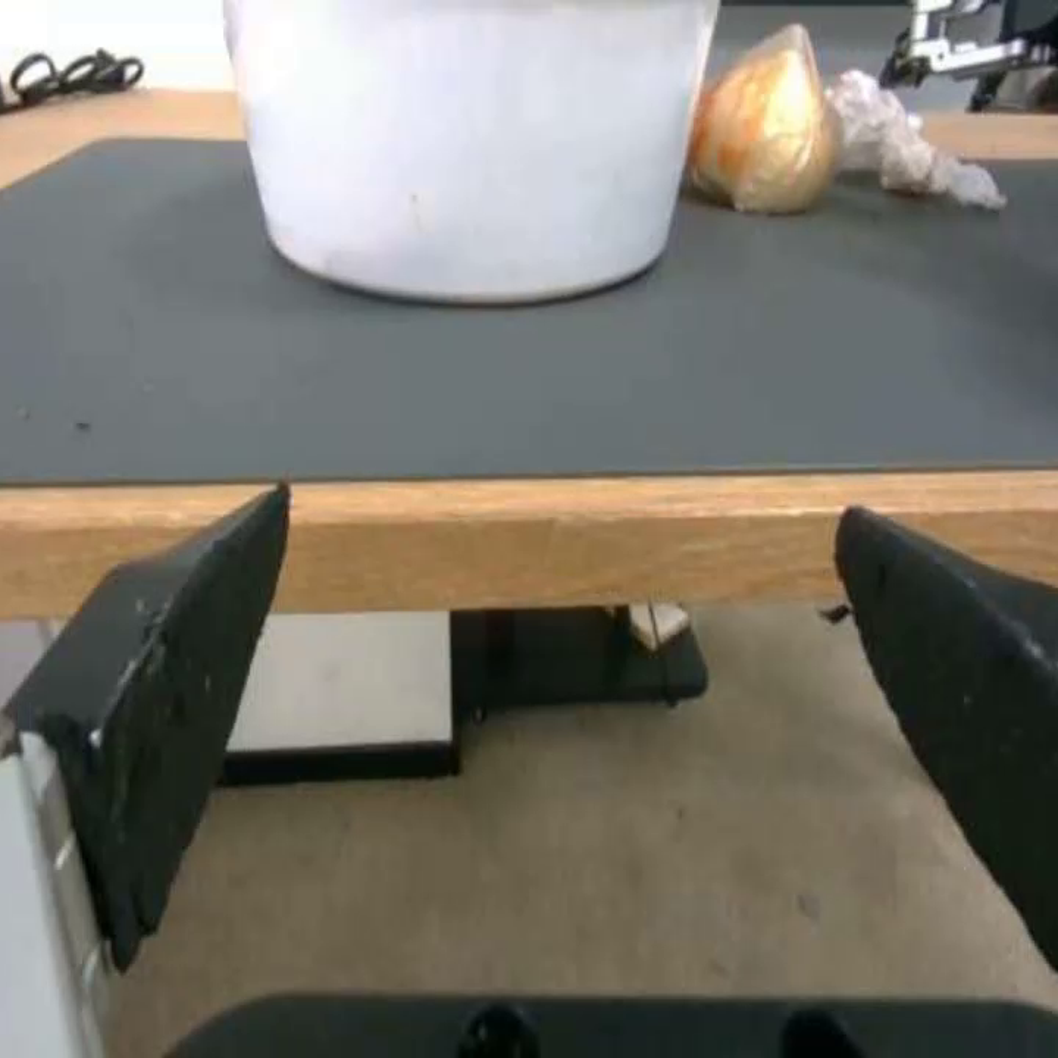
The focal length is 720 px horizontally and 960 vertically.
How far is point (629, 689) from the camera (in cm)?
125.9
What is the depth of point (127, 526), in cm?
16.9
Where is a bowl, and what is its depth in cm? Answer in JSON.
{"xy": [460, 149], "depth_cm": 23.7}
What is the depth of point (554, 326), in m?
0.259
